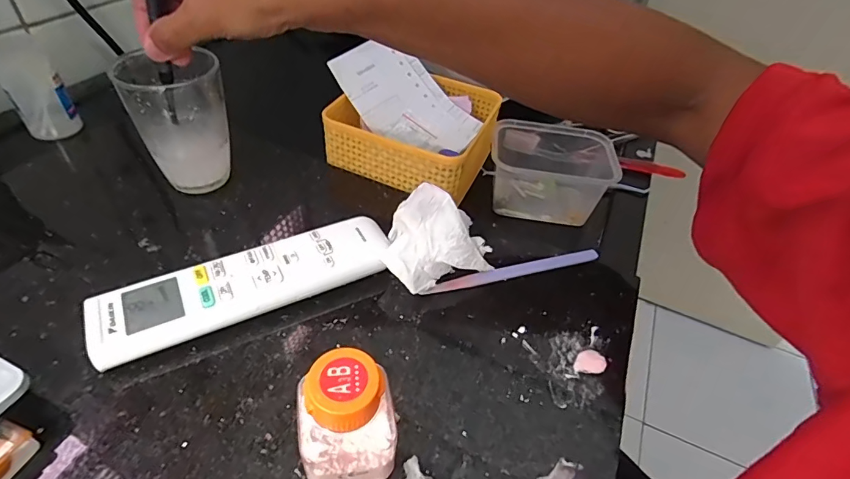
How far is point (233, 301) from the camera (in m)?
0.270
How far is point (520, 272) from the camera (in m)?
0.319
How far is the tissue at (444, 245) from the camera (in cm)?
29.2
